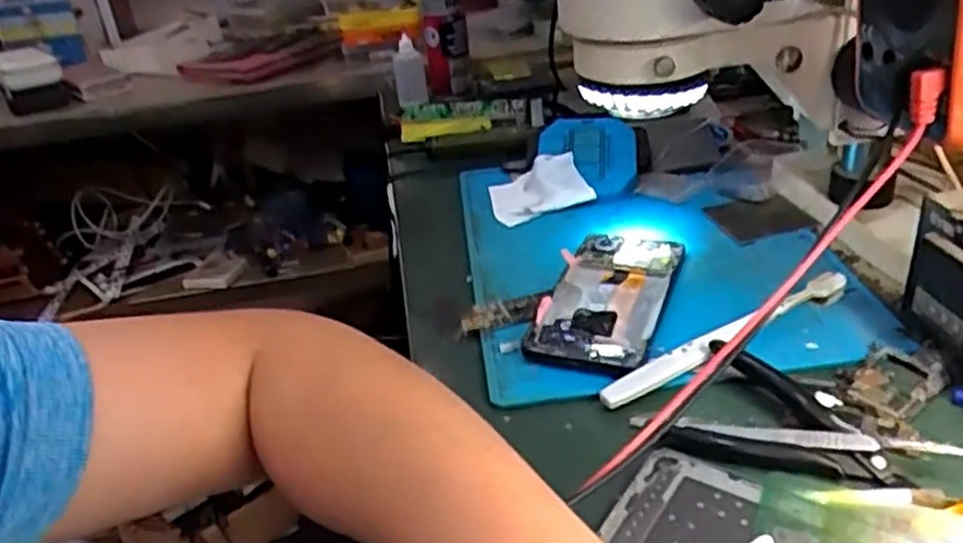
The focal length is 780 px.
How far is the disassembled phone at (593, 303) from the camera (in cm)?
51.8
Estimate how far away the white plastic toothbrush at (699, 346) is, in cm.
46.2
